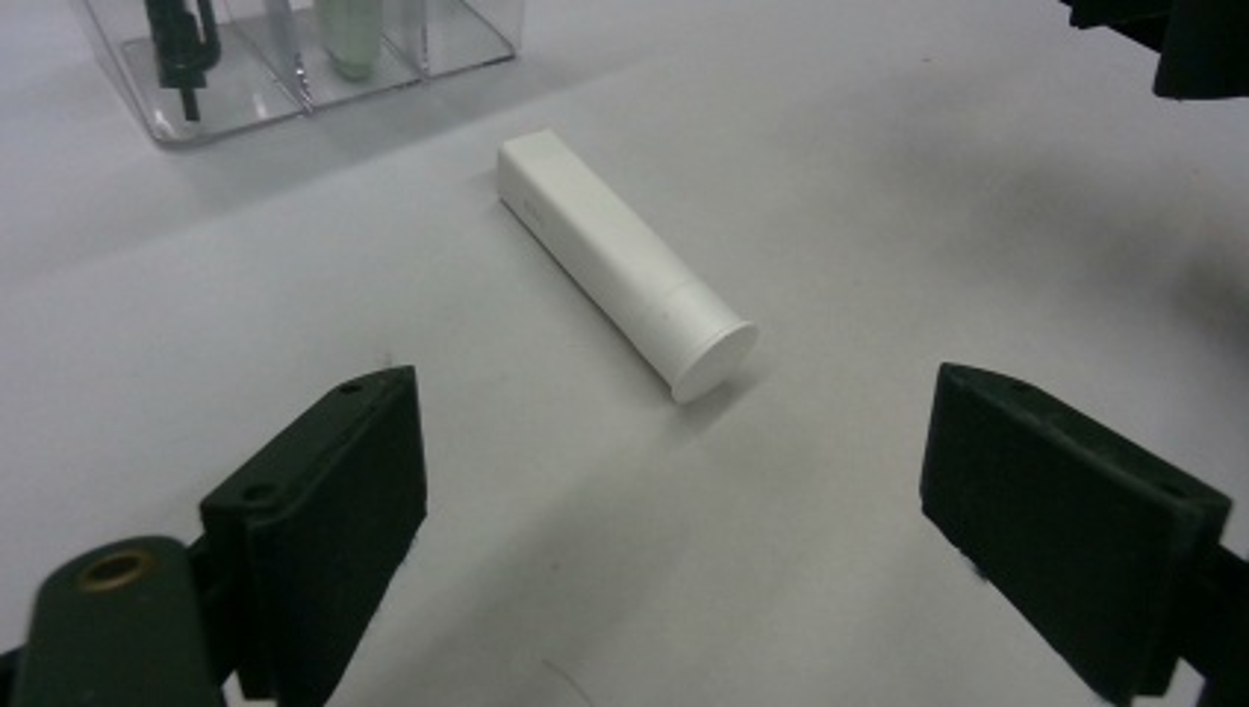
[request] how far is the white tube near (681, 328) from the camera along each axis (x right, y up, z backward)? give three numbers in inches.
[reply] (0.5, 0.2, -6.0)
